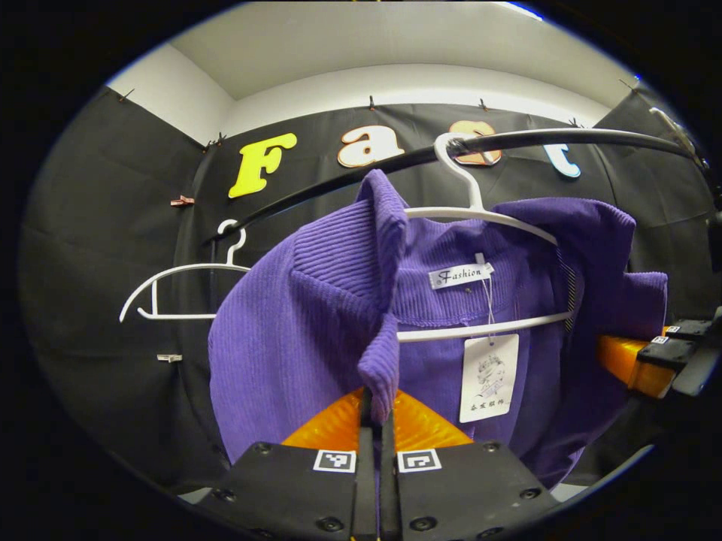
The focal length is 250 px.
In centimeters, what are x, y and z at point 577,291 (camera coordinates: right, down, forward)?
(19.1, 2.1, 14.7)

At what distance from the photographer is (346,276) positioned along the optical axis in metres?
0.129

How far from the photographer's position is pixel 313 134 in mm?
815

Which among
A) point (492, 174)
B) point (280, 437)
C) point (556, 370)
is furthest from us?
point (492, 174)

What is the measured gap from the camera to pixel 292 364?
0.408ft

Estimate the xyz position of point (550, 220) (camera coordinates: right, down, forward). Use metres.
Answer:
(0.161, -0.050, 0.154)

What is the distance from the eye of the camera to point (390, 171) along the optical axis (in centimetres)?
22.6

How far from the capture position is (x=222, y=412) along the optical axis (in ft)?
0.358

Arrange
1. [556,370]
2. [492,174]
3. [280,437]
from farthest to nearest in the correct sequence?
[492,174]
[556,370]
[280,437]

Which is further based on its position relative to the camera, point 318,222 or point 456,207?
point 456,207

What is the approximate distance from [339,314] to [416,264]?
0.090m

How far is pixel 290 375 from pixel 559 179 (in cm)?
102.1

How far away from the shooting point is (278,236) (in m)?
0.762

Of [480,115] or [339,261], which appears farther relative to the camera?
[480,115]

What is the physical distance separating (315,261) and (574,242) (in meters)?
0.210

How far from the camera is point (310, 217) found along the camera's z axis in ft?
2.472

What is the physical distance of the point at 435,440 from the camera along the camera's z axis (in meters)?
0.072

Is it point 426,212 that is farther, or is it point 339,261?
point 426,212

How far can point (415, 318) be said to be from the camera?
0.170 m

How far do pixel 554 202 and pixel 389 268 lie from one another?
0.537ft

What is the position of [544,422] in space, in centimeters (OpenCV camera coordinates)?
(18.7, 18.1, 14.3)

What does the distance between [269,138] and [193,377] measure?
120.7cm

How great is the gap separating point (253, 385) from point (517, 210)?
25.0 cm
